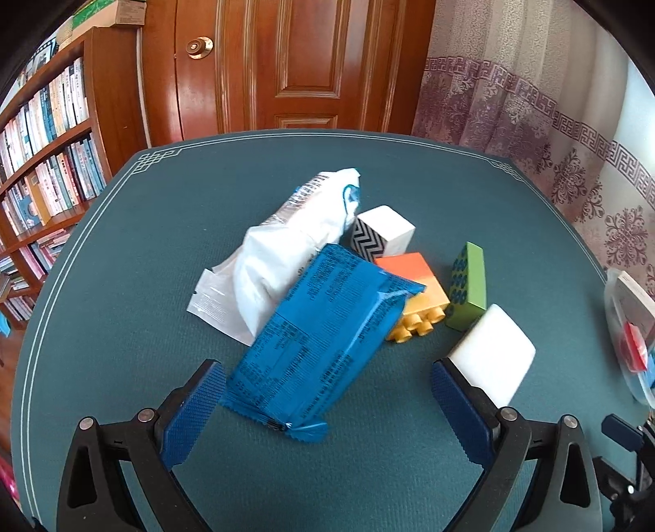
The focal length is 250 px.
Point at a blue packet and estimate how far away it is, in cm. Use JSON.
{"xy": [323, 335], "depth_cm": 10.7}
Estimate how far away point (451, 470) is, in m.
0.10
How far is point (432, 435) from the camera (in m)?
0.11
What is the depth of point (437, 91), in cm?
45.0
